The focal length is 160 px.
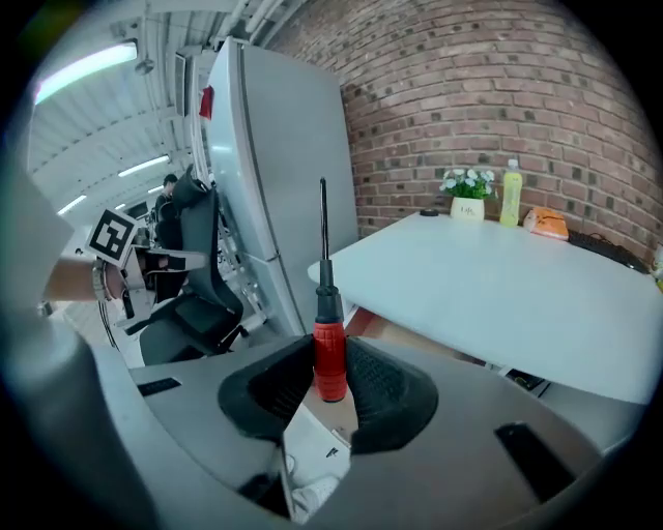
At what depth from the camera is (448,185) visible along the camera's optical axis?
0.429m

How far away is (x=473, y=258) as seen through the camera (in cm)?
23.0

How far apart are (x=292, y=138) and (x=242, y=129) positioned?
0.181 metres

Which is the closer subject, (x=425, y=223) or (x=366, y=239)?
(x=366, y=239)

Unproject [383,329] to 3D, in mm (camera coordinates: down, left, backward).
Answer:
(175, -138, -374)

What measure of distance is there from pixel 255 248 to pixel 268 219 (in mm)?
121

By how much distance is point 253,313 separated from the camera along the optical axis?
4.155ft

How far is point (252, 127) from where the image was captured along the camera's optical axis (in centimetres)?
35.4

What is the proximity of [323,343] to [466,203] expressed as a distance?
61.3 centimetres

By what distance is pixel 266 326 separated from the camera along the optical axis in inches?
43.70

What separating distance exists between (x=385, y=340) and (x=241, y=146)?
2.153ft

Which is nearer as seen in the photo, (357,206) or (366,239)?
(366,239)

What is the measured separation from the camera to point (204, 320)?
56.8cm

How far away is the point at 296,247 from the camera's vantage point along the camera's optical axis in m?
0.589

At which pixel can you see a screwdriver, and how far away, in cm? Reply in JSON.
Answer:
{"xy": [327, 356], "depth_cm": 10.0}

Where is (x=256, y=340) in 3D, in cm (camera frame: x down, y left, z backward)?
(56.4, 53.5, -100.0)

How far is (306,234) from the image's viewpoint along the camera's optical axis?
60.8 cm

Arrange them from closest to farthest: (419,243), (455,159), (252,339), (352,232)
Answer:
(419,243) < (455,159) < (352,232) < (252,339)
